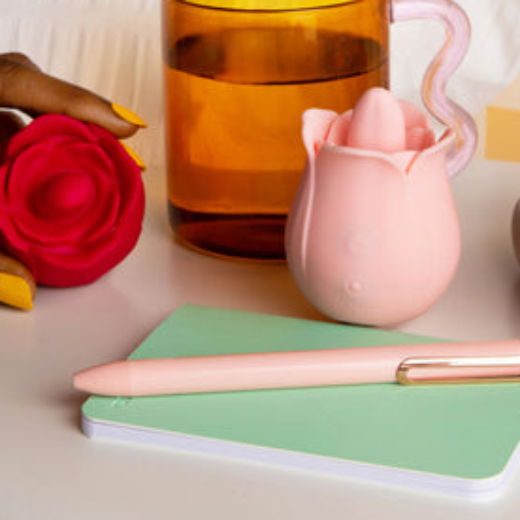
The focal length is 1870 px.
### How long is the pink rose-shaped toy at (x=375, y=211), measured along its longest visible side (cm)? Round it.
about 7 centimetres

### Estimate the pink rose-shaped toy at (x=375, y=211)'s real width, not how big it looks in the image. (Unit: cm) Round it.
about 5 centimetres

